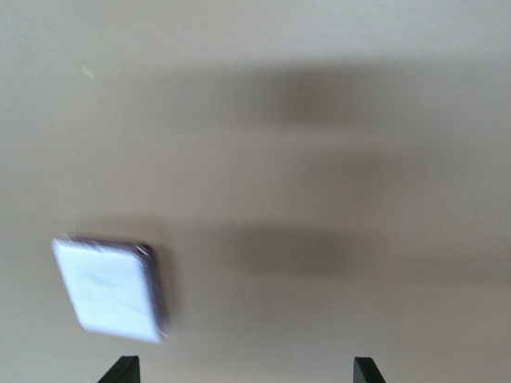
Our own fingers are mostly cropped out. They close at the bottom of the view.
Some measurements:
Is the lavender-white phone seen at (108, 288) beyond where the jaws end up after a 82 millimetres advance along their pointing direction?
Yes.
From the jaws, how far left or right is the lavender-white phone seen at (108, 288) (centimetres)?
11.6 left
